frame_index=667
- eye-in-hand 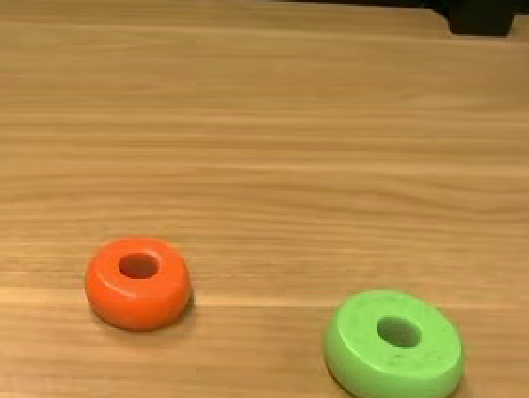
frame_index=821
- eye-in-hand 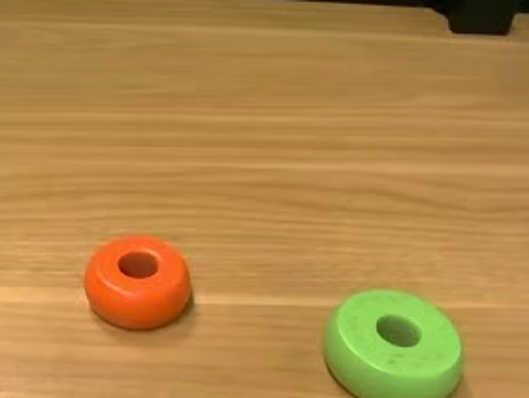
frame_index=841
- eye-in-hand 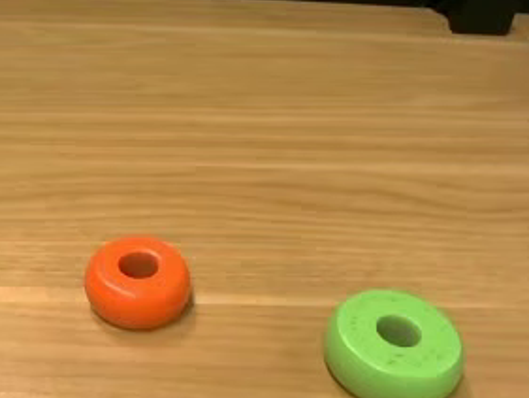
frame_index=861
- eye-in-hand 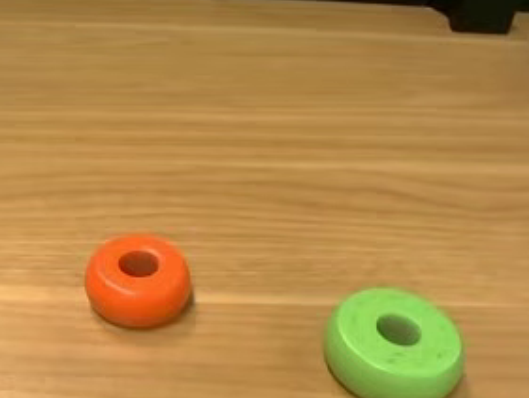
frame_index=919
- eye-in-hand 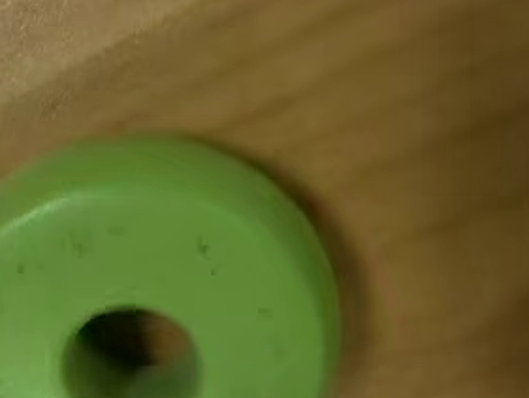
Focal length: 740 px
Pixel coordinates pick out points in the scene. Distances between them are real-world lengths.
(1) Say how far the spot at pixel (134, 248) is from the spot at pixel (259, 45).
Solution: 0.032 m
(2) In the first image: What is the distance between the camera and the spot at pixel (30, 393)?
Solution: 0.256 m
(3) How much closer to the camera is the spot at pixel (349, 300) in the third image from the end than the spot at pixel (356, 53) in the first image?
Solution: 0.252 m
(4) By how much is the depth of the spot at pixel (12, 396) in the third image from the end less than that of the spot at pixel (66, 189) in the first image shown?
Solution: 0.111 m
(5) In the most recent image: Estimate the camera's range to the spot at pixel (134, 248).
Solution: 0.083 m
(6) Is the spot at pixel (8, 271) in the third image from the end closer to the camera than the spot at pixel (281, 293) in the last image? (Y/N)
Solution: N
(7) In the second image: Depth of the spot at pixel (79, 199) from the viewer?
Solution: 0.359 m
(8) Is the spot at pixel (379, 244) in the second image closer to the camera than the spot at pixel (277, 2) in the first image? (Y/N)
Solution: Y
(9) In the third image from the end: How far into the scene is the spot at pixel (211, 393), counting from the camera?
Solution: 0.272 m
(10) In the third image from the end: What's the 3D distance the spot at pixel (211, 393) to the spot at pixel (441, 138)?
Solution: 0.251 m
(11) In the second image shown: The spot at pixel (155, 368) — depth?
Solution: 0.277 m
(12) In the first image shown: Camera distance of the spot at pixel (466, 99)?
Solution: 0.517 m
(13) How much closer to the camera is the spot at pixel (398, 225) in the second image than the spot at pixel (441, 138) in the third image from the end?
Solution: 0.080 m
